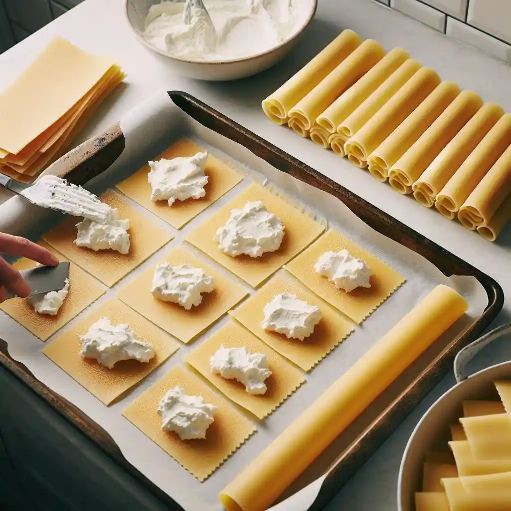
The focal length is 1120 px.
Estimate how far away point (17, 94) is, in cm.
124.8
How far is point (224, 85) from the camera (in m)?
1.287
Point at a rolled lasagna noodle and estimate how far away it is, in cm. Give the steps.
Position in the image: (456, 148)
Opposite edges: (419, 201), (489, 103)
Apparent size = sqrt((489 - 419)**2 + (201 - 103)**2) = 120 px
Physical size ~ 12.5 cm
Distance = focal length * physical size / apparent size = 1120 * 12.5 / 120 = 116.7 cm
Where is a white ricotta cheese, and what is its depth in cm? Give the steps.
Position in the image: (114, 344)
Opposite edges: (80, 338), (153, 351)
Apparent size = sqrt((153 - 80)**2 + (351 - 338)**2) = 74 px
Physical size ~ 7.2 cm
Distance = focal length * physical size / apparent size = 1120 * 7.2 / 74 = 109.0 cm
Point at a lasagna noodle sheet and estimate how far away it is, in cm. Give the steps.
Position in the image: (310, 77)
Opposite edges: (268, 116), (356, 34)
Apparent size = sqrt((356 - 268)**2 + (116 - 34)**2) = 120 px
Physical size ~ 13.2 cm
Distance = focal length * physical size / apparent size = 1120 * 13.2 / 120 = 123.2 cm
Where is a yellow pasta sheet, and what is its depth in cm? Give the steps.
Position in the image: (268, 260)
Opposite edges: (188, 242), (322, 226)
Apparent size = sqrt((322 - 188)**2 + (242 - 226)**2) = 135 px
Physical size ~ 14.0 cm
Distance = focal length * physical size / apparent size = 1120 * 14.0 / 135 = 116.1 cm
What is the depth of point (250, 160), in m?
1.211
